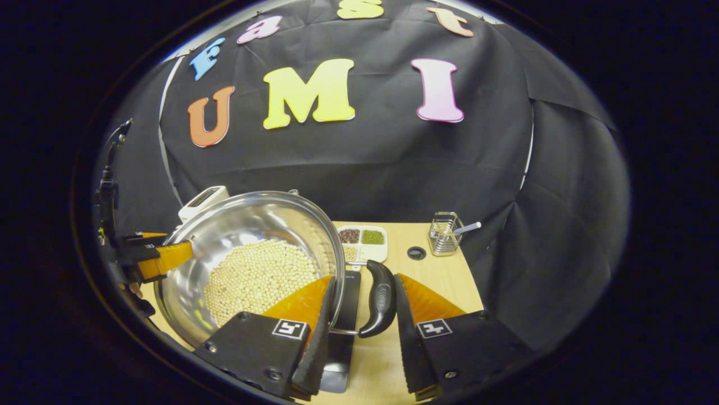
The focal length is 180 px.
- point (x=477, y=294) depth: 315 mm
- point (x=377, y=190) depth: 685 mm
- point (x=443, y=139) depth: 540 mm
